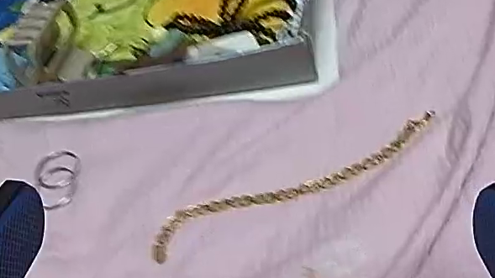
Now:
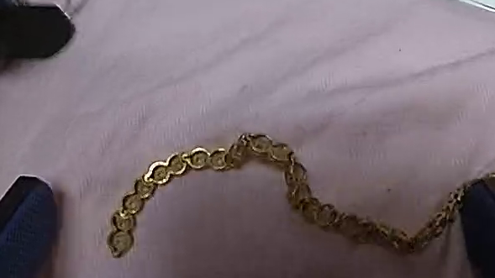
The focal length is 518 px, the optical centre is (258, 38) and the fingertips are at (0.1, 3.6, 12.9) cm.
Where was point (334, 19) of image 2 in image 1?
[217, 128]
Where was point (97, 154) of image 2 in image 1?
[133, 230]
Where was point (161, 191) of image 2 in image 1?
[172, 229]
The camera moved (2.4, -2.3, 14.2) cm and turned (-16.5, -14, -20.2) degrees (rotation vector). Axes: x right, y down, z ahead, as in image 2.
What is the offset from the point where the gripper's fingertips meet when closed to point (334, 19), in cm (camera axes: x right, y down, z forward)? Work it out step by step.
Same point in image 1: (217, 128)
Lens distortion: too large to triangulate
Estimated depth ≈ 14.1 cm
Right of the camera = (x - centre x) × depth / focal length = (334 - 258) × 14.1 / 518 = 2.1 cm
Down from the camera = (y - centre y) × depth / focal length = (19 - 38) × 14.1 / 518 = -0.5 cm
Offset = (right, down, depth) - fingertips = (2.1, -0.5, 14.1) - (0.1, 3.6, 12.9) = (2.0, -4.1, 1.2) cm
Between the fingers? no
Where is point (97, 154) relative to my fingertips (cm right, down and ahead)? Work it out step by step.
Same point in image 1: (133, 230)
Lens distortion: too large to triangulate
Estimated depth ≈ 12.8 cm
Right of the camera ≈ -4.2 cm
Down from the camera ≈ 3.0 cm
Offset = (right, down, depth) - fingertips = (-4.2, 3.0, 12.8) - (0.1, 3.6, 12.9) = (-4.3, -0.6, -0.1) cm
Between the fingers? maybe
